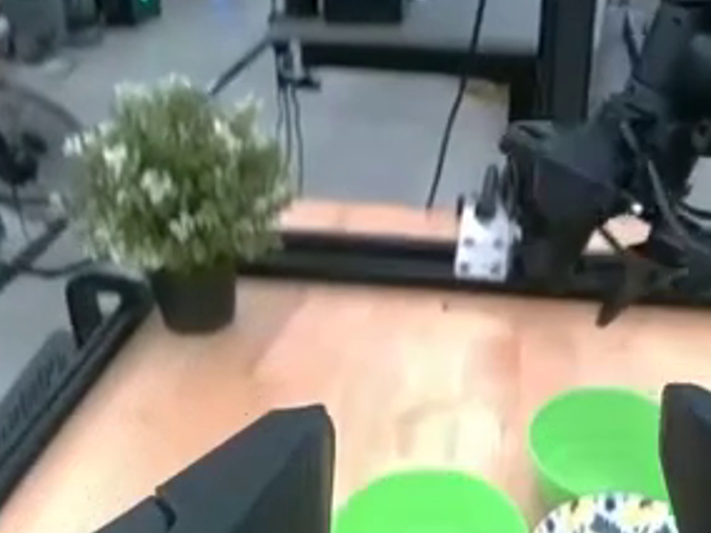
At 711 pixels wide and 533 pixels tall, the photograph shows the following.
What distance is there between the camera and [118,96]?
662 millimetres

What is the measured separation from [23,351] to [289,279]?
159.4 cm

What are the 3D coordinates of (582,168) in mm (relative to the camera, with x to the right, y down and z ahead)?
(131, -56, 461)

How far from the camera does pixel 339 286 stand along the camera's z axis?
31.91 inches

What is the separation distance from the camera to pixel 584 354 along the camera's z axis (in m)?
0.702

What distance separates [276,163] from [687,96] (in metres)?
0.354

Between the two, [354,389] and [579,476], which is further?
[354,389]

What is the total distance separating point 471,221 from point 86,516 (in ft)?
1.499

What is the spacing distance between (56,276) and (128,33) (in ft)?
8.082

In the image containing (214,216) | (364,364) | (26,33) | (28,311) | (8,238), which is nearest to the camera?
(214,216)

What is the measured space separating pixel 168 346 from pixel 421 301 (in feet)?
0.780

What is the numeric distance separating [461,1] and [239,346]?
2.395ft

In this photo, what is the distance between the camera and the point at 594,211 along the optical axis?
0.474m

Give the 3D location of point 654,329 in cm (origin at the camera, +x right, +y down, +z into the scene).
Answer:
(27.7, 5.8, 73.0)

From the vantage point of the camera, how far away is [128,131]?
0.636 m

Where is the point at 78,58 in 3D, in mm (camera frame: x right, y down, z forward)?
(-1384, -1045, 4186)

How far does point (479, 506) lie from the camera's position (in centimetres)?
49.9

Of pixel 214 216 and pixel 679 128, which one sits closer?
pixel 679 128

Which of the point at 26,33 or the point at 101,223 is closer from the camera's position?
the point at 101,223

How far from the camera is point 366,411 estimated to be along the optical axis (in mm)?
644

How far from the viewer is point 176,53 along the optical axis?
164.83 inches

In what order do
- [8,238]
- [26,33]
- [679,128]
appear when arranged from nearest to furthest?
[679,128]
[8,238]
[26,33]

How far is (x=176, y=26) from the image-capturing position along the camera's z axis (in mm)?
4702
